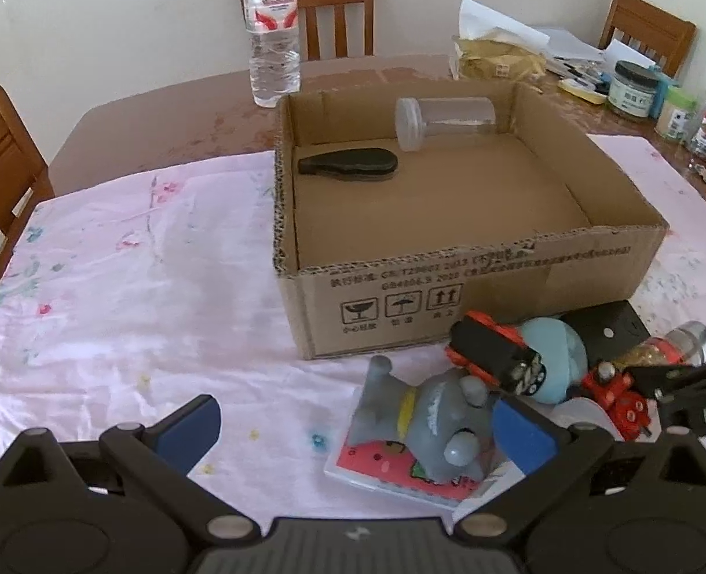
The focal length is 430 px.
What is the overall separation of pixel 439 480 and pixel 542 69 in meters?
0.557

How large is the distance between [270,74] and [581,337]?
1.449 feet

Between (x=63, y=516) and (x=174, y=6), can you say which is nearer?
(x=63, y=516)

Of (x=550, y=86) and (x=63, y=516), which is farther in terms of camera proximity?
(x=550, y=86)

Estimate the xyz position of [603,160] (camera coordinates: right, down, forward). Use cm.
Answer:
(19.5, -10.0, 28.5)

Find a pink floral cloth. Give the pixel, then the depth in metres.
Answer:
(131, 285), 0.300 metres

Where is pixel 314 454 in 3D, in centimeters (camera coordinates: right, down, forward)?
(-2.1, 9.0, 22.0)

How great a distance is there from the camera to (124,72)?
41.87 inches

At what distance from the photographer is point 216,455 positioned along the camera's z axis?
0.714ft

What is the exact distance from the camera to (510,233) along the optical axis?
310 mm

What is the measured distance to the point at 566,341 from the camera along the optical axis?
239mm

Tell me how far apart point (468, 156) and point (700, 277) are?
25.3 centimetres

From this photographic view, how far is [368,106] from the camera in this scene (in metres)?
0.391

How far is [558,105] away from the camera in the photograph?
20.46 inches

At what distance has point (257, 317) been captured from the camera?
28.1cm

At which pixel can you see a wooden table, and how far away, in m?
(160, 123), 0.501 m

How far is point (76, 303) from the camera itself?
0.290 meters

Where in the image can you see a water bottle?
[273, 25]

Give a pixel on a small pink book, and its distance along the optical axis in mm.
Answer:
(397,465), 205 mm

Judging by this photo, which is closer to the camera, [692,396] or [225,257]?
[692,396]

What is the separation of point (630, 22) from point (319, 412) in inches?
62.29
